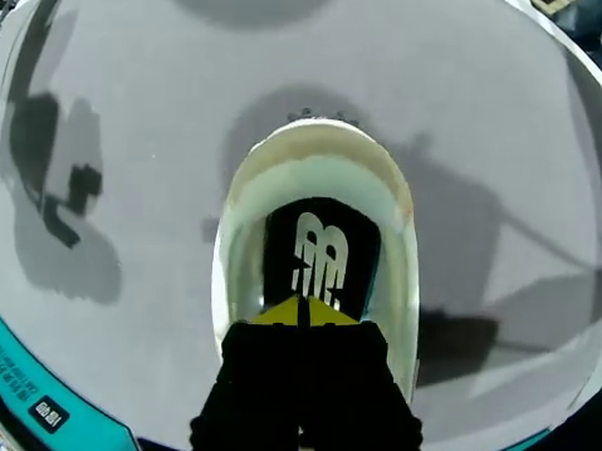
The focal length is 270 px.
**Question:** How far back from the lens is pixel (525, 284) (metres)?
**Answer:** 0.181

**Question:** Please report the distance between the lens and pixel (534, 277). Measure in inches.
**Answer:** 7.1

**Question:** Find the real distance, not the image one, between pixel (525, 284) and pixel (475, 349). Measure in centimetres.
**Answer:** 7.9

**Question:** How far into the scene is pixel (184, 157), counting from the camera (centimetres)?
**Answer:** 17.3

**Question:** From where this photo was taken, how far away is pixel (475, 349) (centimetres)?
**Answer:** 19.1

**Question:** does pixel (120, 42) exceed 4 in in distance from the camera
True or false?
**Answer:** true

